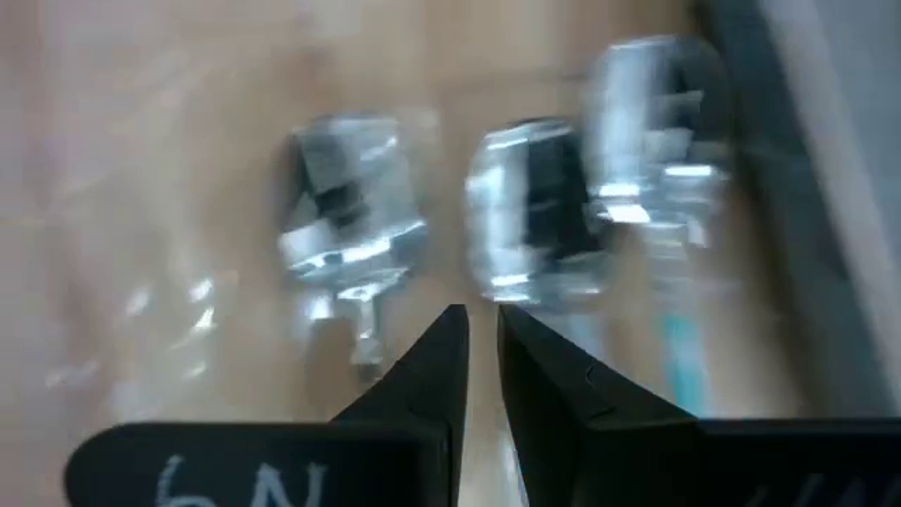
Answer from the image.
- how far r the fingers from the spoon bowls at column 528, row 211
- Measured at the fingertips, my distance to the spoon bowls at column 528, row 211 is 3.9 centimetres.
